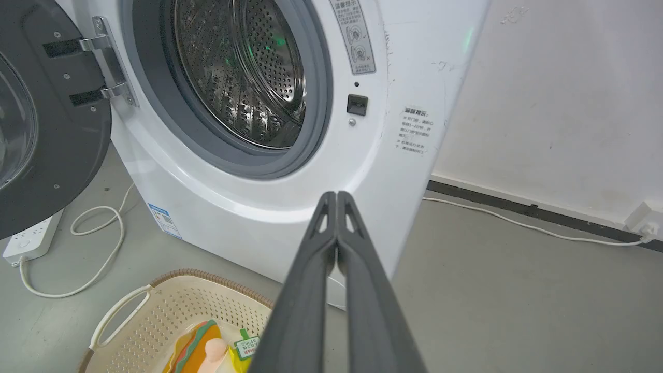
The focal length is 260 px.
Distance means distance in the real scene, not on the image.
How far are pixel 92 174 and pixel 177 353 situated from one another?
1.153 feet

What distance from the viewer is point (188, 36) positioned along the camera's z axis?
435mm

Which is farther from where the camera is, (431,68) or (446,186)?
(446,186)

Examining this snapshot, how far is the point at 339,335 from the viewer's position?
53.5 centimetres

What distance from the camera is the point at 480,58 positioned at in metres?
0.630

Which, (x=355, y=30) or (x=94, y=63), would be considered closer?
(x=355, y=30)

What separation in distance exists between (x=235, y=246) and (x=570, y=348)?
0.771 metres

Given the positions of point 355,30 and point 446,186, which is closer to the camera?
point 355,30

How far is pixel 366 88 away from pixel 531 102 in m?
0.616

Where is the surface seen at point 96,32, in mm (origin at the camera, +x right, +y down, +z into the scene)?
(-357, -231, 370)

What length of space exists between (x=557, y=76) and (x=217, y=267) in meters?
0.964

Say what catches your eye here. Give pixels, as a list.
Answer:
- white power strip [26,241]

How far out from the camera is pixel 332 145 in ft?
1.086

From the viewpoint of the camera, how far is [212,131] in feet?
1.611

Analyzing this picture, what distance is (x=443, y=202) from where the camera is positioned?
86.2cm

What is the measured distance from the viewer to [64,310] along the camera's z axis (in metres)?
0.555

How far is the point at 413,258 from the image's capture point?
0.695 meters

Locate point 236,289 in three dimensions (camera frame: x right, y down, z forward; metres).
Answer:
(-0.166, 0.191, 0.453)
